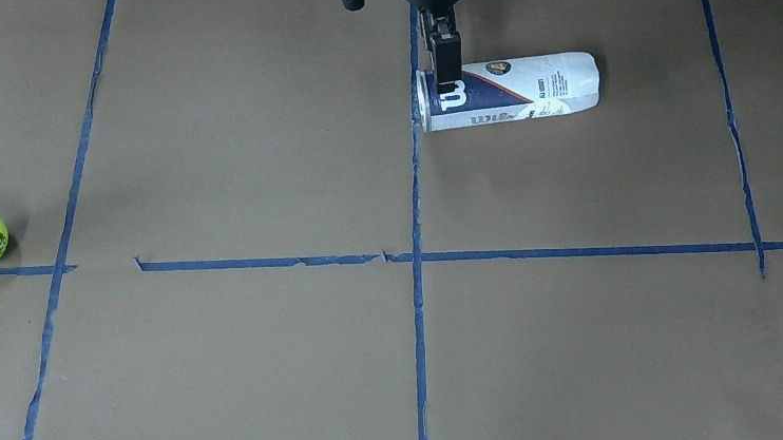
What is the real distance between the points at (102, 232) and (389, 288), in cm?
33.2
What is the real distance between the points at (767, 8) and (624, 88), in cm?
25.1
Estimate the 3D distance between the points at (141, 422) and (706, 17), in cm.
84.6
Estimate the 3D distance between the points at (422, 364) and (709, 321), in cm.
32.4
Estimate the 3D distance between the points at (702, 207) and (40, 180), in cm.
78.1
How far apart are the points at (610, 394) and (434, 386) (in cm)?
18.9
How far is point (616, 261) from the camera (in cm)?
84.4
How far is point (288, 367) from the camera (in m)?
0.778
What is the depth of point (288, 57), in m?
0.933
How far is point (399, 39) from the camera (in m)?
0.955
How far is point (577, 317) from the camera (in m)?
0.812
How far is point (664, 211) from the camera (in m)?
0.870
